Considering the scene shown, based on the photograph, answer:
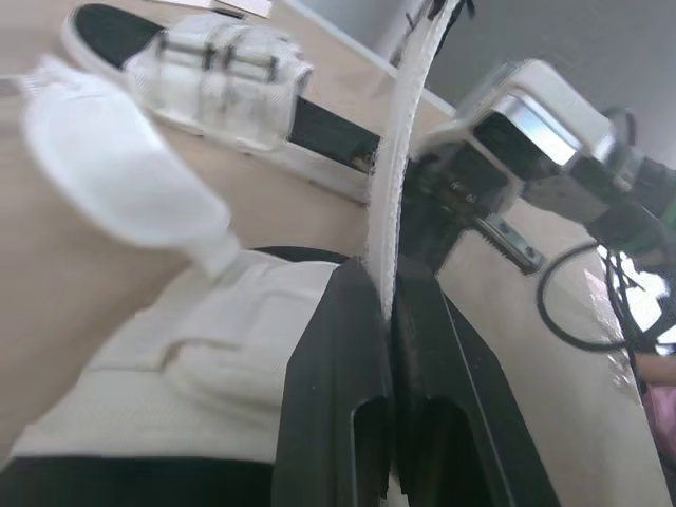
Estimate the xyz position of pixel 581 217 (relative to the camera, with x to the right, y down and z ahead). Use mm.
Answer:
(163, -21, 281)

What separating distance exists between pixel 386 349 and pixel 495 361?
0.057 ft

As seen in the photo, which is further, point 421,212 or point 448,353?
point 421,212

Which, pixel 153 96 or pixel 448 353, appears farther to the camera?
pixel 153 96

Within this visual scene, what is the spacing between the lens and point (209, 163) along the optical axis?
0.848 ft

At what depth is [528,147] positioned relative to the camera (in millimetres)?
191

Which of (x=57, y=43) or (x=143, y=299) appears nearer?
(x=143, y=299)

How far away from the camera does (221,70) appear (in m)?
0.26

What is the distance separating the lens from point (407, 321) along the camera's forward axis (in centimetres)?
6.7

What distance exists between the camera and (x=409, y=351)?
0.06 m

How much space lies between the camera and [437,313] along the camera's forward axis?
0.07 m

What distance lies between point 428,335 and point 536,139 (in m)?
0.16

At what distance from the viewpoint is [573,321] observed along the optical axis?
34.2cm

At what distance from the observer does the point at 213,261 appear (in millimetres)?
163

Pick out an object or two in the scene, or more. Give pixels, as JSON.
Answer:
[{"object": "sandal strap", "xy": [406, 137]}]

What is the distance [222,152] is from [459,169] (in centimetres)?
15.4

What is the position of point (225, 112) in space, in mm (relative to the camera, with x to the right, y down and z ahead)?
(-76, -89, 273)

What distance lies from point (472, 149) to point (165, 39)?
0.20 metres
